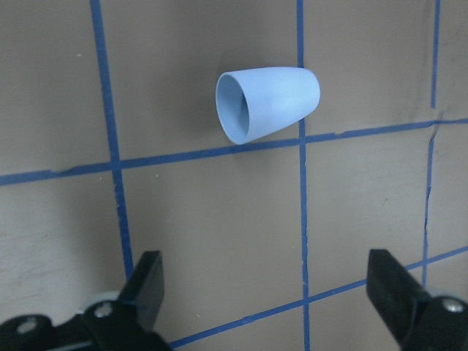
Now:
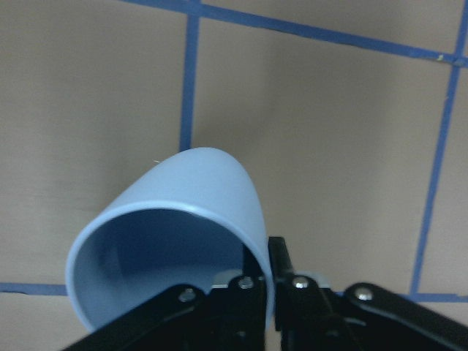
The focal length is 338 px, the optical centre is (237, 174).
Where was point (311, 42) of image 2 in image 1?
out of view
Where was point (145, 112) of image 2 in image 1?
out of view
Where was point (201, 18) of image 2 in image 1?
out of view
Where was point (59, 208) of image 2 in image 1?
out of view
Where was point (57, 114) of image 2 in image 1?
out of view
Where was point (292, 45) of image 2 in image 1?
out of view
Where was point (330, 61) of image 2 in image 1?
out of view
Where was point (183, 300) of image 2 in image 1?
on the gripper
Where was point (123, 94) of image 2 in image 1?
out of view
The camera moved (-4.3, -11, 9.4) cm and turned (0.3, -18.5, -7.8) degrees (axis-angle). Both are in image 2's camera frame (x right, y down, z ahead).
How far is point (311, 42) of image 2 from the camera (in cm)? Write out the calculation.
Same point in image 1: out of view, so can't triangulate
Estimated depth ≈ 28.2 cm
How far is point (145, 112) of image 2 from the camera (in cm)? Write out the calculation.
Same point in image 1: out of view, so can't triangulate
Estimated depth ≈ 26.9 cm
